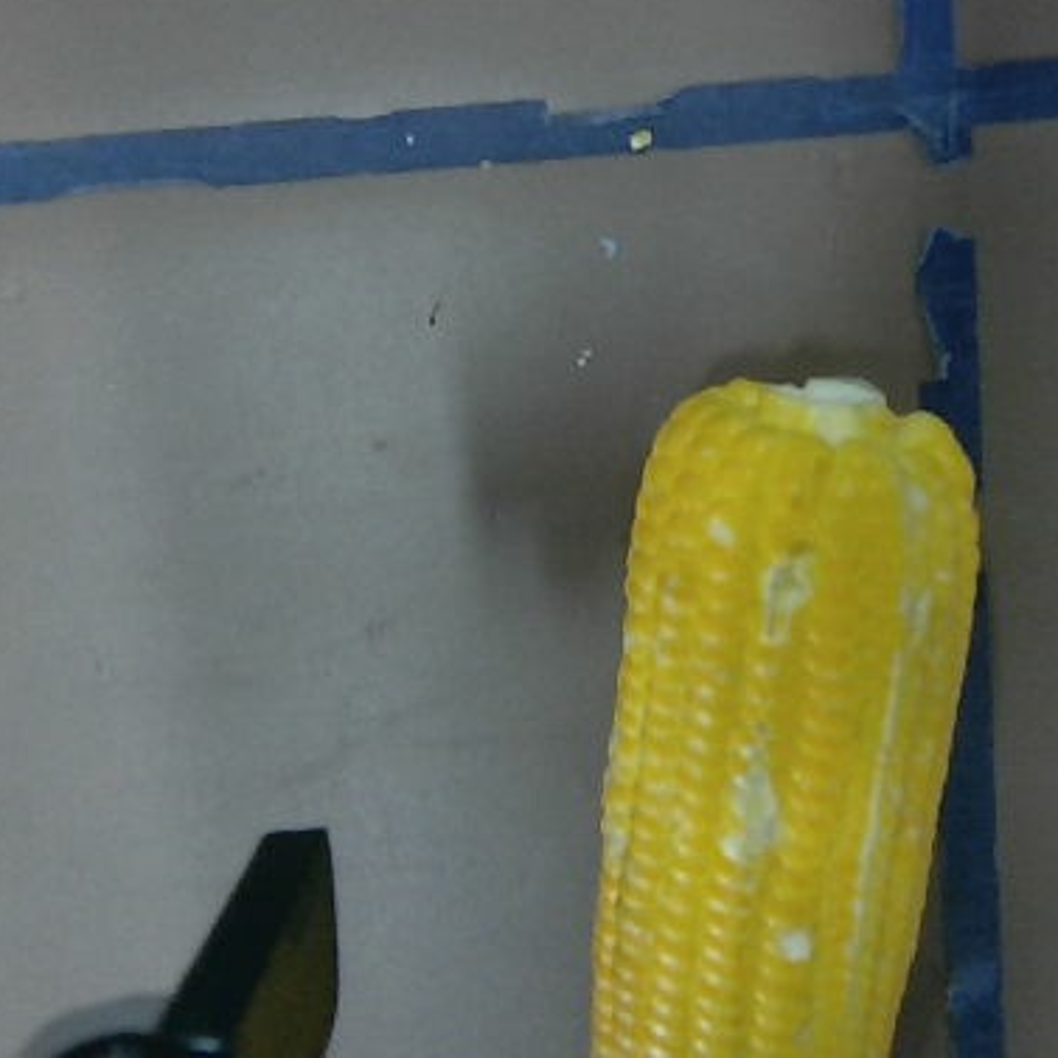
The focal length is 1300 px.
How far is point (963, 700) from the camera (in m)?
0.213
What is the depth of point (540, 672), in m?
0.213
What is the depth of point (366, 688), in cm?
21.4
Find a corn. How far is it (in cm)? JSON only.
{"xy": [809, 531], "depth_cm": 16.7}
